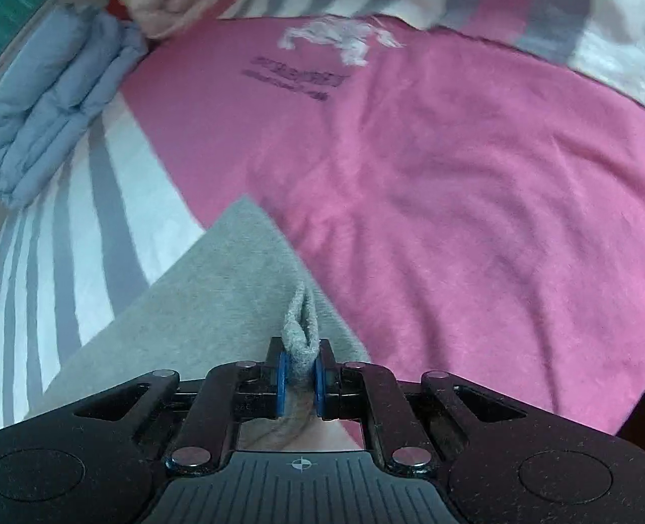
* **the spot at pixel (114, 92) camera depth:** 70.6 centimeters
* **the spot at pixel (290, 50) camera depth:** 34.8 centimeters
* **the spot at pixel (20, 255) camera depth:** 58.7 centimeters
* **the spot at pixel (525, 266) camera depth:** 14.3 centimeters
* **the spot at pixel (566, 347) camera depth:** 12.2 centimeters
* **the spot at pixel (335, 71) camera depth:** 28.2 centimeters
